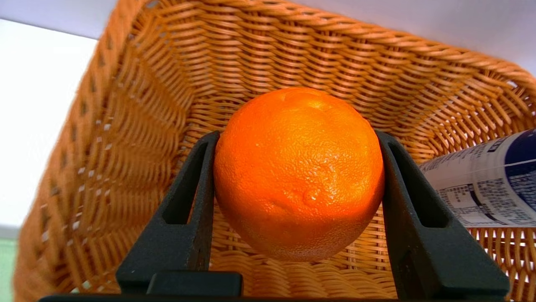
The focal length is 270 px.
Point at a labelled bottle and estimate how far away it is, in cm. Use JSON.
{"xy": [485, 175], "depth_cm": 13.9}
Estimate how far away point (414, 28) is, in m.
0.19
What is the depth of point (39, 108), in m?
0.21
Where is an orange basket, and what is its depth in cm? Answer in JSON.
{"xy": [125, 138], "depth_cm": 15.3}
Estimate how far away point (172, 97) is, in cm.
19.7
